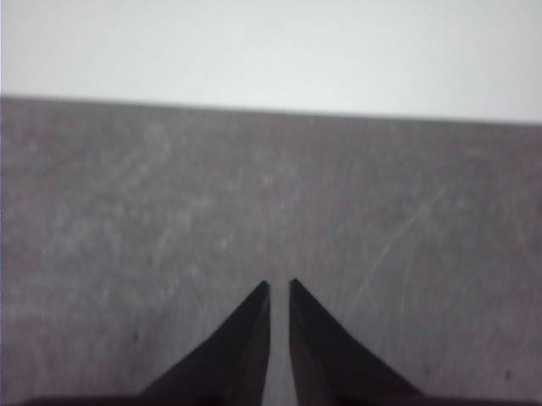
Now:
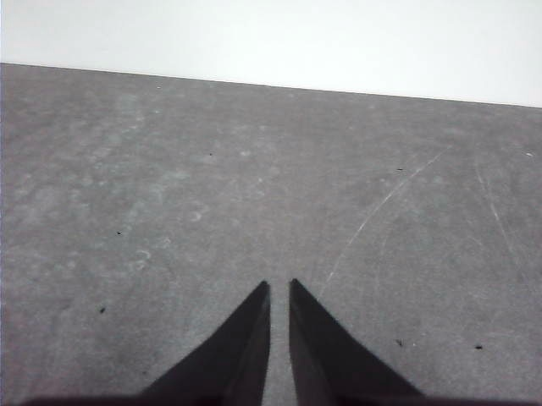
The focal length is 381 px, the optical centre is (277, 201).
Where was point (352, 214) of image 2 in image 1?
[375, 239]
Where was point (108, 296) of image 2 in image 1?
[142, 322]
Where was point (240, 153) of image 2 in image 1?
[263, 179]
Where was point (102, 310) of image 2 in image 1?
[136, 336]
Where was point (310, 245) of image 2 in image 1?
[334, 271]
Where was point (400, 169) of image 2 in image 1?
[422, 193]
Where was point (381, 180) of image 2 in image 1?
[403, 204]
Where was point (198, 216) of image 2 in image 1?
[224, 243]
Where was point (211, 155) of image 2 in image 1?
[235, 182]
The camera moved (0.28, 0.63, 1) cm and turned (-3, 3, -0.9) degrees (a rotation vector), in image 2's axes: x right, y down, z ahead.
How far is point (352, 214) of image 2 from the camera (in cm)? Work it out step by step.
Same point in image 1: (375, 239)
Lens distortion: small
Without the rotation = (375, 239) rotated by (3, -3, 0.9) degrees = (353, 220)
Parallax in y = 220 - 214 = 6 px, too small to triangulate
Depth ≈ 37.4 cm
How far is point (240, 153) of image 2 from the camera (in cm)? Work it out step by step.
Same point in image 1: (263, 179)
Lens distortion: small
Without the rotation = (263, 179) rotated by (3, -3, 0.9) degrees = (243, 158)
Parallax in y = 158 - 153 = 5 px, too small to triangulate
Depth ≈ 46.6 cm
